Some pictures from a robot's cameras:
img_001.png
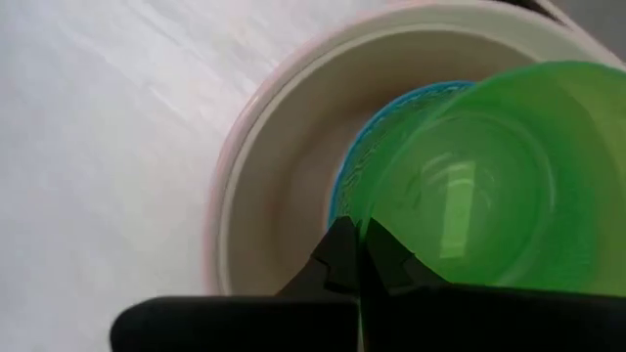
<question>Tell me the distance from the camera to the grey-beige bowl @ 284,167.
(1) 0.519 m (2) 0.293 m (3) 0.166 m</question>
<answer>(3) 0.166 m</answer>
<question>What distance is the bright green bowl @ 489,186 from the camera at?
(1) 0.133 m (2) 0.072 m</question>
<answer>(1) 0.133 m</answer>
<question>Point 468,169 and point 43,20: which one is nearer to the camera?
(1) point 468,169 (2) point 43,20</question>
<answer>(1) point 468,169</answer>
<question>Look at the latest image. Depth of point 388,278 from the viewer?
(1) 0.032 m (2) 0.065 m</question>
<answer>(2) 0.065 m</answer>
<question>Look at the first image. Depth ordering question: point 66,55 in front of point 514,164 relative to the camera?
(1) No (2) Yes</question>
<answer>(1) No</answer>
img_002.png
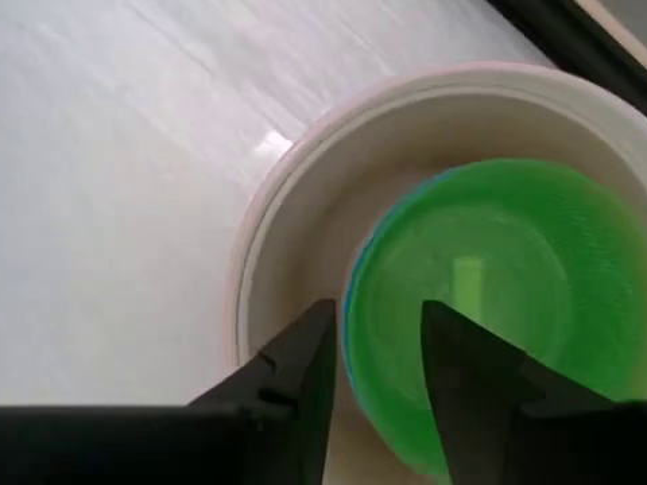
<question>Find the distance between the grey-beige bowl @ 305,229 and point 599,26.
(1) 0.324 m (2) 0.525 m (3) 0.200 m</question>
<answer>(3) 0.200 m</answer>
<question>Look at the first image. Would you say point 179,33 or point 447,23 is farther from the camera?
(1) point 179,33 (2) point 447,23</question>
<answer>(1) point 179,33</answer>
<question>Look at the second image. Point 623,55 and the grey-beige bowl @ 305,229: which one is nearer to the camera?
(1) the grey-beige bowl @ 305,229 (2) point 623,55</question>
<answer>(1) the grey-beige bowl @ 305,229</answer>
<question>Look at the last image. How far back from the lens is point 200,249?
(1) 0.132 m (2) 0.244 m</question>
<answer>(2) 0.244 m</answer>
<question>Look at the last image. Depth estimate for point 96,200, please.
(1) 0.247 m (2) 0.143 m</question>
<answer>(1) 0.247 m</answer>
